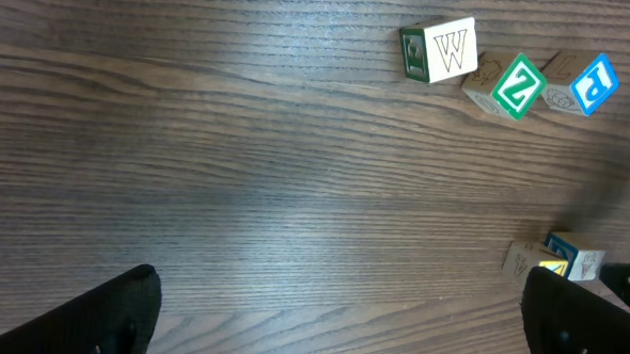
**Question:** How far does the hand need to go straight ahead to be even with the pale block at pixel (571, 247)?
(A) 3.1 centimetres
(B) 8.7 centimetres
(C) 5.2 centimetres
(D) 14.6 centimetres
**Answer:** (D) 14.6 centimetres

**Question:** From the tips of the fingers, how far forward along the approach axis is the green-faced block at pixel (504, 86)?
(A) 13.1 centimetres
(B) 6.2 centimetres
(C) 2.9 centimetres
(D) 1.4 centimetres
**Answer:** (A) 13.1 centimetres

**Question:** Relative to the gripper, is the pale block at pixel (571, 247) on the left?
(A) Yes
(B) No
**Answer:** (B) No

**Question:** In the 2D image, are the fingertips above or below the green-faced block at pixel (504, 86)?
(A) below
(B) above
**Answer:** (A) below

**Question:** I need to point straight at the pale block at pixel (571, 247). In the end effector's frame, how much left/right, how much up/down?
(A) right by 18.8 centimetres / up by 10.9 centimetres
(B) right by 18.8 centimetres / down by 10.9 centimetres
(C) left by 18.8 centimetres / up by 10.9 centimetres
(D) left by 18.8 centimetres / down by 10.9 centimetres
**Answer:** (B) right by 18.8 centimetres / down by 10.9 centimetres

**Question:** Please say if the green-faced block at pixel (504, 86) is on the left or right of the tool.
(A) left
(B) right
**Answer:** (B) right

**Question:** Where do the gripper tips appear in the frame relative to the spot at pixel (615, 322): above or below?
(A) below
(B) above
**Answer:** (B) above

